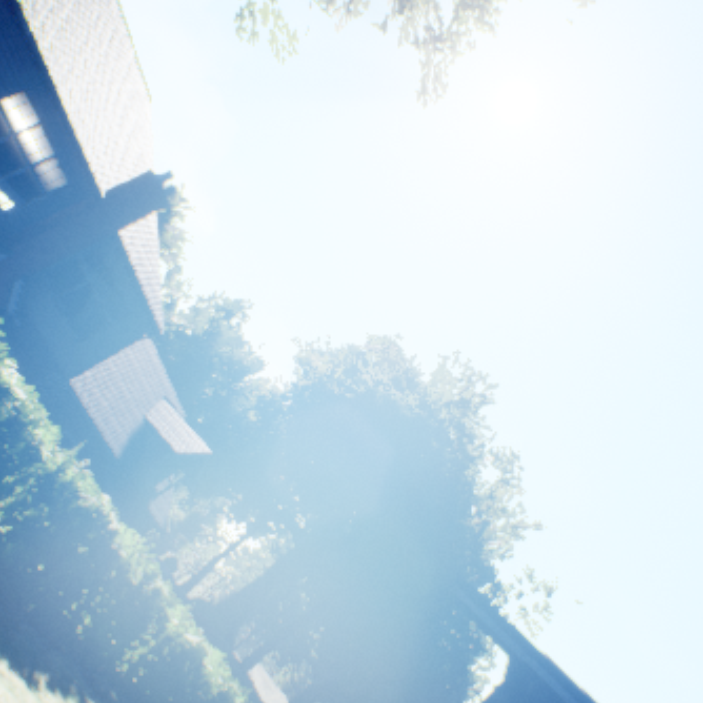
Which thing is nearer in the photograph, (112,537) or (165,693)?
(112,537)

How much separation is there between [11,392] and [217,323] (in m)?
66.9

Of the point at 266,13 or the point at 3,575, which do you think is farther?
the point at 3,575

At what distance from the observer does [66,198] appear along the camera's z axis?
64.9ft

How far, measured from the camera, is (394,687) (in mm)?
55604

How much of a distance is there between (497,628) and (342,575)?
54.4 meters

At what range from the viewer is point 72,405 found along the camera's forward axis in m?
23.7

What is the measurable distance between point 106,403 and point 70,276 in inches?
264

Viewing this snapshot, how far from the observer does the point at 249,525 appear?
209 feet

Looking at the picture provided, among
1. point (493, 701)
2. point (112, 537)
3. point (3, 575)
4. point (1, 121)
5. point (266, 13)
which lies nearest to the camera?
point (493, 701)

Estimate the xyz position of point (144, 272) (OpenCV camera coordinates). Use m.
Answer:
(-6.94, -2.57, 22.98)

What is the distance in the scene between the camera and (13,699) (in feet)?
30.9

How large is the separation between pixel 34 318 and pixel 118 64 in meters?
8.66

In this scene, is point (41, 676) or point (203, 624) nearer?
point (41, 676)

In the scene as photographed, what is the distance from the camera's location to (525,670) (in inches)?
201

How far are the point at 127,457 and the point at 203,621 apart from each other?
59.8ft

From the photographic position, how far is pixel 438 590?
50099 millimetres

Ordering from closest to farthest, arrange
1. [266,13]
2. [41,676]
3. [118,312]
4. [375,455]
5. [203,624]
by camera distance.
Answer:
[266,13], [41,676], [118,312], [203,624], [375,455]

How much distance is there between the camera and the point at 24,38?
55.7 ft

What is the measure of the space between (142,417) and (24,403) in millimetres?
19009

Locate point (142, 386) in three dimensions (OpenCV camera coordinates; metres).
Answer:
(-9.01, 1.60, 29.28)

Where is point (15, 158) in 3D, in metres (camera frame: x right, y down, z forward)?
(-12.92, -7.33, 26.77)

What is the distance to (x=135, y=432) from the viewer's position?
92.1 feet
